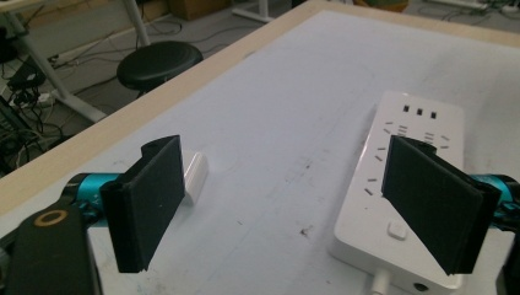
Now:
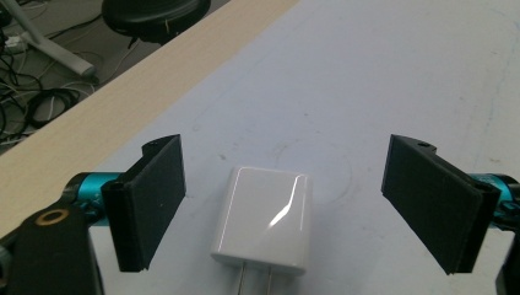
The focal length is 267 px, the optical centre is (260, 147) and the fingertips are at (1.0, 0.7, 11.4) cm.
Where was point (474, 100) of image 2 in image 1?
[327, 119]
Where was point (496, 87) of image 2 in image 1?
[343, 112]
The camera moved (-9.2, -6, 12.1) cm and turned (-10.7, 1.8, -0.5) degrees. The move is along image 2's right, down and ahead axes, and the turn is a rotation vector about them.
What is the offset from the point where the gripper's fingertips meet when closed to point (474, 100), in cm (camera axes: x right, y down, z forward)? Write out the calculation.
Same point in image 1: (327, 119)
Lens distortion: small
With the camera's turn undone = (327, 119) rotated by (10.7, -1.8, 0.5) degrees = (321, 68)
Shift in x = 321 - 474 = -153 px
Pixels from centre = 321 - 260 = 61 px
Depth = (focal length · move right - pixels from centre · move ahead) / shift = (267 · (-9.2) - 61 · 12.1) / (-153) = (-2456.4 - 738.1) / (-153) = -3194.5 / (-153) = 20.9 cm
Right of the camera ≈ 16.9 cm
Down from the camera ≈ -3.8 cm
Offset = (right, down, depth) - fingertips = (16.9, -3.8, 20.9) - (1.0, 0.7, 11.4) = (15.9, -4.5, 9.5) cm
Between the fingers? no
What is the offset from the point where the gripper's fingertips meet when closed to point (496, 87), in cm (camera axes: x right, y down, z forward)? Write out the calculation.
Same point in image 1: (343, 112)
Lens distortion: small
With the camera's turn undone = (343, 112) rotated by (10.7, -1.8, 0.5) degrees = (338, 61)
Shift in x = 338 - 496 = -158 px
Pixels from centre = 338 - 260 = 78 px
Depth = (focal length · move right - pixels from centre · move ahead) / shift = (267 · (-9.2) - 78 · 12.1) / (-158) = (-2456.4 - 943.8) / (-158) = -3400.2 / (-158) = 21.5 cm
Right of the camera ≈ 19.2 cm
Down from the camera ≈ -4.9 cm
Offset = (right, down, depth) - fingertips = (19.2, -4.9, 21.5) - (1.0, 0.7, 11.4) = (18.2, -5.6, 10.1) cm
Between the fingers? no
